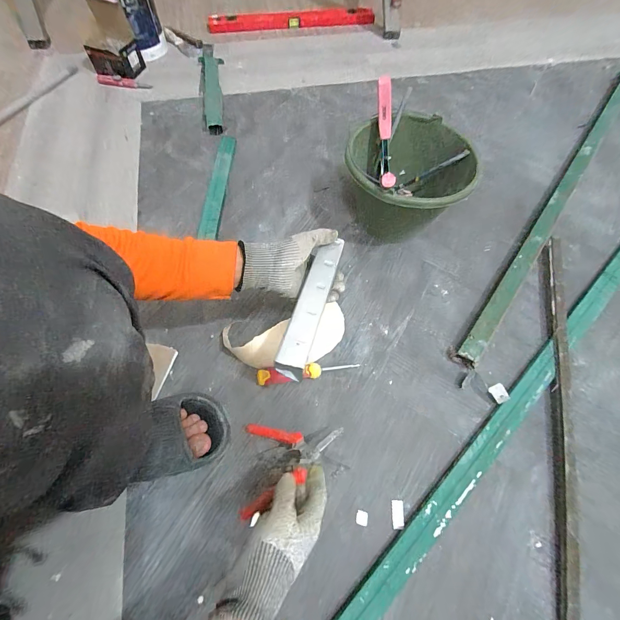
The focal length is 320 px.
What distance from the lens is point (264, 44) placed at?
1.057 meters

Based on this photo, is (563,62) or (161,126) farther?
(563,62)

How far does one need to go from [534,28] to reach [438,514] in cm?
155.2

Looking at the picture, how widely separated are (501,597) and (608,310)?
0.557m

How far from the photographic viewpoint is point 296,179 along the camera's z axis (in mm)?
787

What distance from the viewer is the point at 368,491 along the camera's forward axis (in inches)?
19.39

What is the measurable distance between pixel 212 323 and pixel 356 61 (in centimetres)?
101.0

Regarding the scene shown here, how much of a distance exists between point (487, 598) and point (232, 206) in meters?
0.842

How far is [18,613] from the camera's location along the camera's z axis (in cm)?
40.7

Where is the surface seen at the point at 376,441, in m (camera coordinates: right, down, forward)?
(0.110, 0.219, 0.526)

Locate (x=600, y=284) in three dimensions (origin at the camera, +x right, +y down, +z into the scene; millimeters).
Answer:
(608, -54, 662)

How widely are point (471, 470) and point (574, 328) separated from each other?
0.364 m

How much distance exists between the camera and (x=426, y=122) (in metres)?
0.650

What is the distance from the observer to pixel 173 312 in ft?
2.032

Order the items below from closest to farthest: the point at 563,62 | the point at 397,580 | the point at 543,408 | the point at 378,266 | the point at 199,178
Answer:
the point at 397,580 < the point at 543,408 < the point at 378,266 < the point at 199,178 < the point at 563,62

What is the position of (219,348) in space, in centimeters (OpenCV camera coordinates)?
(-16.8, 7.2, 59.0)

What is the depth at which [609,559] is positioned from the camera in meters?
0.462

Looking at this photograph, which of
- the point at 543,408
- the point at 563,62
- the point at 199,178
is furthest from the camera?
the point at 563,62

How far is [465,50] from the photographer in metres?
1.047

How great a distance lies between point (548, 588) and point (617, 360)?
0.407 m

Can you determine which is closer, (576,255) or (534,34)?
(576,255)

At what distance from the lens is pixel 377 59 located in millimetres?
1045
